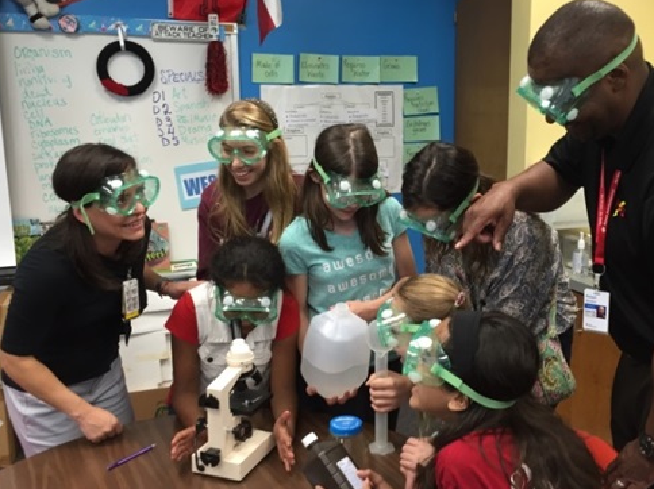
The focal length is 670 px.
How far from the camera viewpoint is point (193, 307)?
6.32 ft

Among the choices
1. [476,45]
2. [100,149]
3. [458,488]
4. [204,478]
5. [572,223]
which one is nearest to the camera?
[458,488]

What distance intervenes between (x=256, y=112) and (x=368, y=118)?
6.35ft

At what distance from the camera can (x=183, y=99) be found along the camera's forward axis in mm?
3782

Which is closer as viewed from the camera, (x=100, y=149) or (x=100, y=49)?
(x=100, y=149)

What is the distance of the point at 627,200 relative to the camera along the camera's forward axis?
4.47 feet

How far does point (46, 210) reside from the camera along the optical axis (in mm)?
3637

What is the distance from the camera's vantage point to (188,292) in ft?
6.43

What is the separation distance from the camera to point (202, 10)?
12.2ft

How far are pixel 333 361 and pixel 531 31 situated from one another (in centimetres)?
223

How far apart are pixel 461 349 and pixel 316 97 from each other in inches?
120

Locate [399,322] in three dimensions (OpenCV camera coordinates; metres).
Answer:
(0.17, 0.18, 1.54)

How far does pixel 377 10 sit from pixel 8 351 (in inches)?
121

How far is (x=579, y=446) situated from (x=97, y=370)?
1450 mm

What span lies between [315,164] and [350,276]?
1.21 feet

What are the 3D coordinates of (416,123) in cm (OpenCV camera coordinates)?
(58, -78, 433)

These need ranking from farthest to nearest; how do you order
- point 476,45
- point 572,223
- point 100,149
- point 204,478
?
1. point 476,45
2. point 572,223
3. point 100,149
4. point 204,478

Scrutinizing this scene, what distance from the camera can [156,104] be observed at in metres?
3.73

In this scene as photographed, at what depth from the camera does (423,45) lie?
426cm

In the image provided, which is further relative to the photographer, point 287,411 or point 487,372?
point 287,411

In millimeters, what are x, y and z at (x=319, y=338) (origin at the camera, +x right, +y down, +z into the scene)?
(-19, 249, 1791)

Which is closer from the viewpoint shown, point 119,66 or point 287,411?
point 287,411

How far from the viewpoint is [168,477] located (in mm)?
1611
